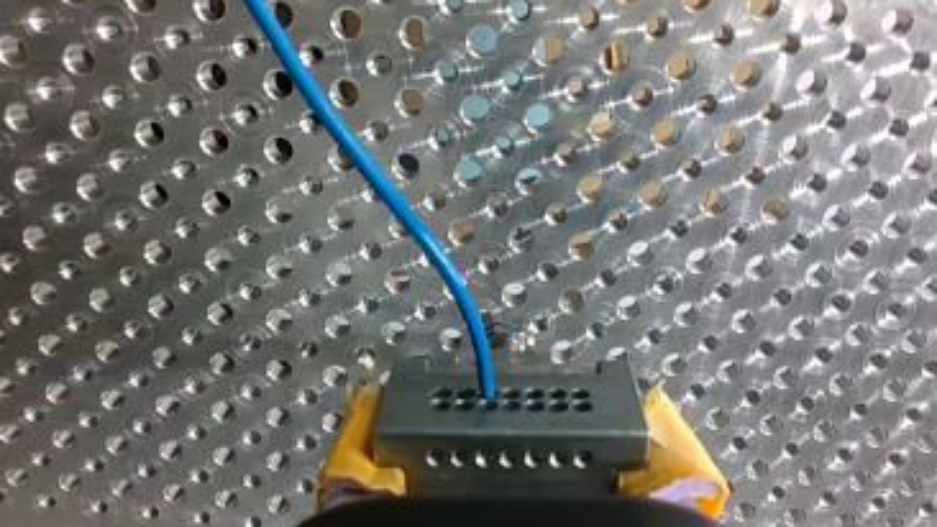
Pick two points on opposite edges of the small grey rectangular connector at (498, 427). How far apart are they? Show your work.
Physical size ~ 4.4 cm
Opposite edges: (377, 426), (646, 430)
Size in the image = sqrt((646 - 377)**2 + (430 - 426)**2) = 269 px
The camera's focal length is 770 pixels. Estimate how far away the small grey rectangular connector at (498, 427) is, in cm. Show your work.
Depth = focal length * physical size / size in the image = 770 * 4.4 / 269 = 12.6 cm
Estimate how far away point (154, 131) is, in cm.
24.9
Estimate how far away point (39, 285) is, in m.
0.268
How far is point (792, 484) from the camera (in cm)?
29.7
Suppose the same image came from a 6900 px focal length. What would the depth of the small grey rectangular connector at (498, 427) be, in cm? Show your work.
Depth = focal length * physical size / size in the image = 6900 * 4.4 / 269 = 112.9 cm
